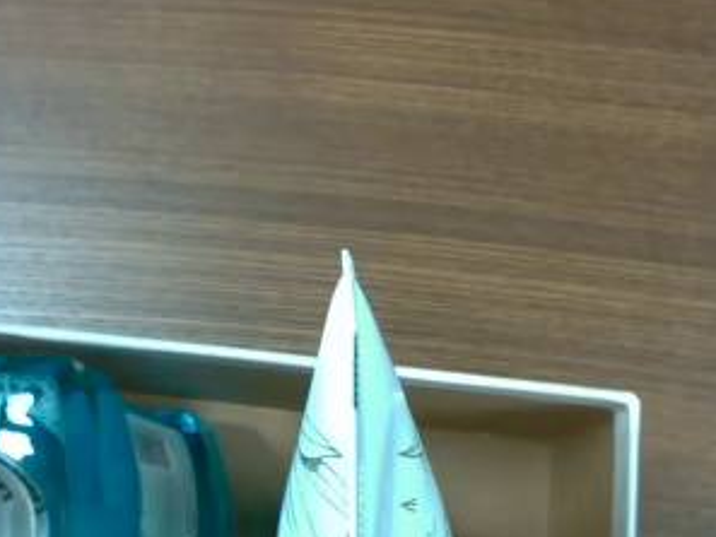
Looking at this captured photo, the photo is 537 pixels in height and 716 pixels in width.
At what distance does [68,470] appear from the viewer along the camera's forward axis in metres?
0.157

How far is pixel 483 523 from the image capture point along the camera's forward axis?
271 mm

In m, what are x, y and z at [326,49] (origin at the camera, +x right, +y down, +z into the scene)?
(-0.013, -0.091, 0.334)

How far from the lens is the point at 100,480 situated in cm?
16.3

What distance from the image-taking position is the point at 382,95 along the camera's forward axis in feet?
1.071

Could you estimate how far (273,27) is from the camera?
1.112 ft

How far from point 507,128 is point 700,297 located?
10.0 cm

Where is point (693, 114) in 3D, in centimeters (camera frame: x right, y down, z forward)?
(13.6, -6.2, 31.5)

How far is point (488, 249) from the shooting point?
0.304 meters

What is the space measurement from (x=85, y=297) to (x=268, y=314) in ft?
0.238

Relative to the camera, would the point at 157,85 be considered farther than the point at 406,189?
Yes

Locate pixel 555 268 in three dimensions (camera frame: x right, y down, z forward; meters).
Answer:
(0.076, 0.000, 0.300)

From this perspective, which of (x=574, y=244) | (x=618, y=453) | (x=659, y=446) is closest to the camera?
(x=618, y=453)

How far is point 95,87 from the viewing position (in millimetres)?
336

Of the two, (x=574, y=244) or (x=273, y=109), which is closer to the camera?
(x=574, y=244)

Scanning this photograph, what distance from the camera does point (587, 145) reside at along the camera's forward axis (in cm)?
31.4

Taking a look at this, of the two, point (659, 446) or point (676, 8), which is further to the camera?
point (676, 8)

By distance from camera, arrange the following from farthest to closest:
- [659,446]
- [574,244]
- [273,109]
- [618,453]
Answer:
[273,109]
[574,244]
[659,446]
[618,453]

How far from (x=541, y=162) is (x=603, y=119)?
32 mm

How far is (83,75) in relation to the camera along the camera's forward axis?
338mm

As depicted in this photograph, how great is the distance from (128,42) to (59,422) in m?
0.223

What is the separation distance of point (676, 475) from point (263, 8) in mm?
251

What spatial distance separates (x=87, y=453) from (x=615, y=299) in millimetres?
205
